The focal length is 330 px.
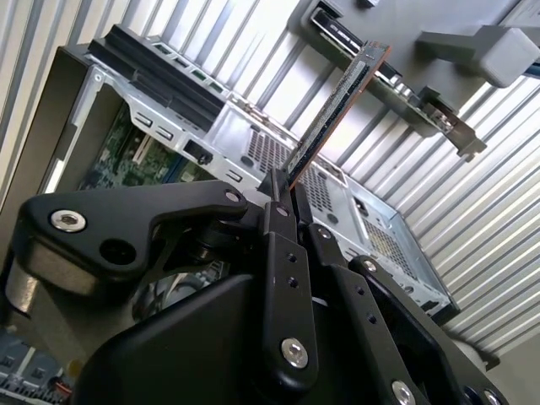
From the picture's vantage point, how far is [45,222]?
0.208 ft

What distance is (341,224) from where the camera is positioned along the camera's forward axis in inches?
10.60

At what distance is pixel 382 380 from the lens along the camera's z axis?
0.064m

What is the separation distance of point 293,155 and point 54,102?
0.546ft

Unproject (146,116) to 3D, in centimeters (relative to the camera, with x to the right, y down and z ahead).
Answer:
(-7.9, -5.5, 21.4)

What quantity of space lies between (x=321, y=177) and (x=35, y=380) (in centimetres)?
41.1

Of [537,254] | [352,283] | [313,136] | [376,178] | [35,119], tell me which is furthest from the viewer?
[537,254]

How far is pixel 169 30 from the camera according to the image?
0.341 metres

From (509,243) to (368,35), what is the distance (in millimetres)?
341

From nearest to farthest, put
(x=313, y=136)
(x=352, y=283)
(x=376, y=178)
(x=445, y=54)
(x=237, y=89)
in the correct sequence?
(x=352, y=283) < (x=313, y=136) < (x=445, y=54) < (x=237, y=89) < (x=376, y=178)

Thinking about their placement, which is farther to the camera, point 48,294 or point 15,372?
point 15,372

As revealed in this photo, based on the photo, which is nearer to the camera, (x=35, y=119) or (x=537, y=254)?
(x=35, y=119)

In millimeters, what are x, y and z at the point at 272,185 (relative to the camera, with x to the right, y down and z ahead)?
(1, -7, 144)

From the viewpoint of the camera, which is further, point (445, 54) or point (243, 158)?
point (445, 54)

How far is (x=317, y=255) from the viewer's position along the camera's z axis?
0.361ft

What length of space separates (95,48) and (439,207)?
1.343ft

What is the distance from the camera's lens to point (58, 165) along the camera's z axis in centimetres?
23.9

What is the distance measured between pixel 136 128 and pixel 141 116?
0.572 feet

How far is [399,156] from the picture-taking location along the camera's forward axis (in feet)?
1.309

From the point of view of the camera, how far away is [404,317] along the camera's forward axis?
9.9 centimetres

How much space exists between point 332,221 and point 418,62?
0.207 m

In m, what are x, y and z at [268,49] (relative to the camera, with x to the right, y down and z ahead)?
(0.000, -0.159, 0.346)

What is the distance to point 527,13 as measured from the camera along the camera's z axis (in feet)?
0.959
